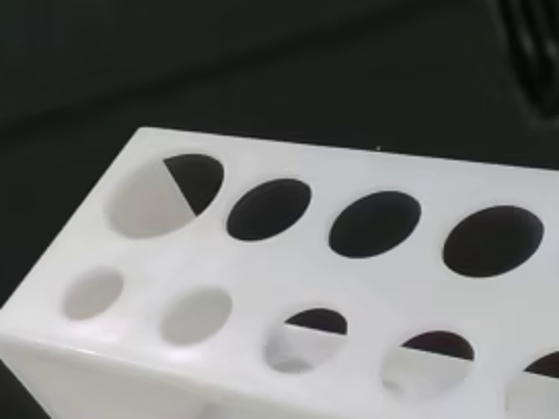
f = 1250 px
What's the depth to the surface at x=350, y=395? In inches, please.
9.5
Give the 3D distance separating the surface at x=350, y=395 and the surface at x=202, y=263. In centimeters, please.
5.9
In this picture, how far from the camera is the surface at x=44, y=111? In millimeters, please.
519
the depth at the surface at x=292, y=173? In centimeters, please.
29.9
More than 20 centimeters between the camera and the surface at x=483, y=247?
Yes.
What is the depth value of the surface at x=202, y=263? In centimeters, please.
28.5
